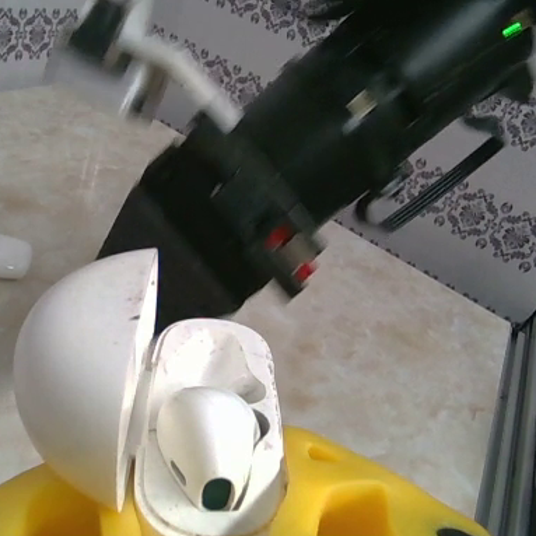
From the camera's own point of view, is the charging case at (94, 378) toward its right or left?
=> Left
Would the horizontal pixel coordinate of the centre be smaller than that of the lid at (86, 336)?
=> No
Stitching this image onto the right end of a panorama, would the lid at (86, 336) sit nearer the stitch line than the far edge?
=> Yes
